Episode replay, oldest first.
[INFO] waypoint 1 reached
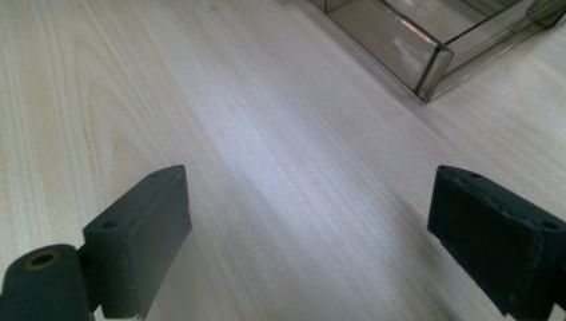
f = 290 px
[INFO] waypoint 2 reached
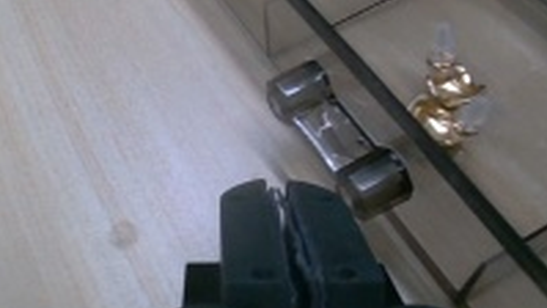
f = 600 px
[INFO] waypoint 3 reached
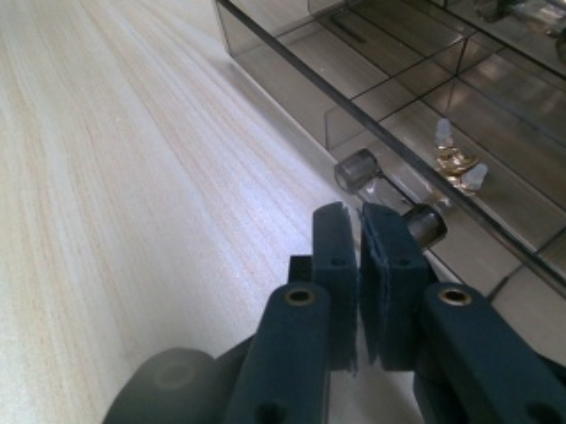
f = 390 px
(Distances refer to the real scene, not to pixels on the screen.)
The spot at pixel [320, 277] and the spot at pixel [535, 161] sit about 9.2 centimeters from each other.
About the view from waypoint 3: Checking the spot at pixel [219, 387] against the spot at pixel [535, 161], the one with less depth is the spot at pixel [219, 387].
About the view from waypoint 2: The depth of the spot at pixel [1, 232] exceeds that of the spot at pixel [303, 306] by 4.1 centimeters.
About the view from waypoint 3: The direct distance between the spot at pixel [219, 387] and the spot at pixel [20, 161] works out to 14.3 centimeters.
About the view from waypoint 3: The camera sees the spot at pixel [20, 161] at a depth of 15.7 centimeters.
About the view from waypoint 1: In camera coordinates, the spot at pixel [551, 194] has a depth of 10.9 centimeters.
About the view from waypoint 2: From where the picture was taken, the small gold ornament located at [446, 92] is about 13.9 centimeters away.
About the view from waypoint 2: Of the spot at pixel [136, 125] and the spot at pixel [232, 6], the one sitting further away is the spot at pixel [232, 6].
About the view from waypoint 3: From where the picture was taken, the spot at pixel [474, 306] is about 6.3 centimeters away.
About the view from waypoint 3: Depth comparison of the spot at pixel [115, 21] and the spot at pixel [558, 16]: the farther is the spot at pixel [115, 21].
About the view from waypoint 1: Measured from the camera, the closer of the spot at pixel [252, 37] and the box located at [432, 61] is the box located at [432, 61].
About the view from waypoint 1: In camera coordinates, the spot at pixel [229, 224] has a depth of 11.0 centimeters.
